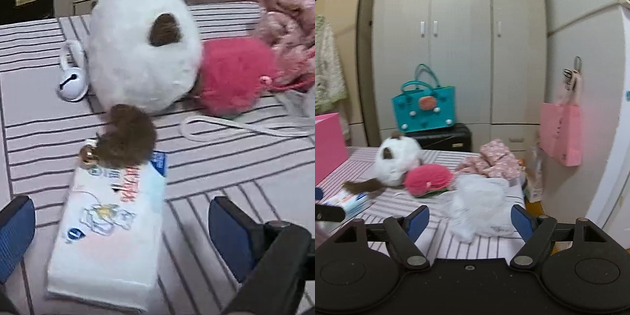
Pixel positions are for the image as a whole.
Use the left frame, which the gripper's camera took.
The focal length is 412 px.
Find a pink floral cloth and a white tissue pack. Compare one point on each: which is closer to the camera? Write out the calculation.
Pink floral cloth: pixel (300, 16), depth ≈ 29.8 cm
White tissue pack: pixel (110, 235), depth ≈ 16.1 cm
Comparison: 16.1 < 29.8
Answer: white tissue pack
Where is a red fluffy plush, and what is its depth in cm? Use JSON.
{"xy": [234, 71], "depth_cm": 24.0}
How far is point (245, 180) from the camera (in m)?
0.213
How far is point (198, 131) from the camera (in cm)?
24.3
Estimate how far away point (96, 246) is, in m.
0.156
